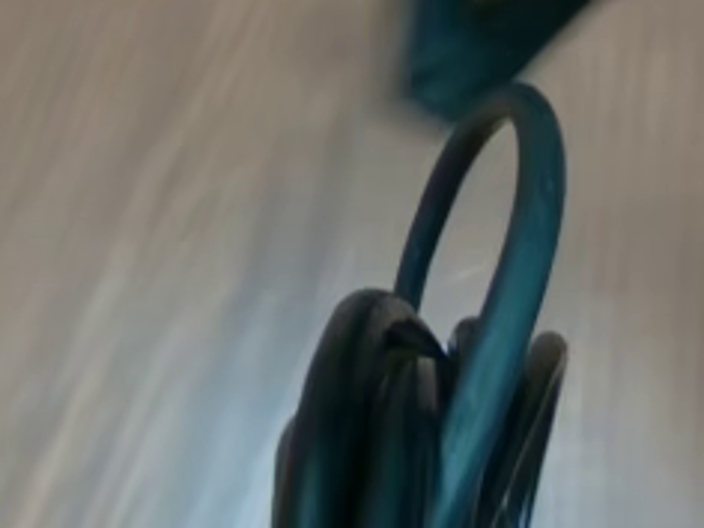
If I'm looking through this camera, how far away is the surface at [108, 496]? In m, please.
0.351m
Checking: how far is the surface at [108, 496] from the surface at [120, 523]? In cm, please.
1.1cm
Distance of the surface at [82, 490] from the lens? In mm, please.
354mm
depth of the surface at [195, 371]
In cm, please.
36.5cm
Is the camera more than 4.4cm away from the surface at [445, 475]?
yes
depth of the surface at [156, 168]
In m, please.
0.406m
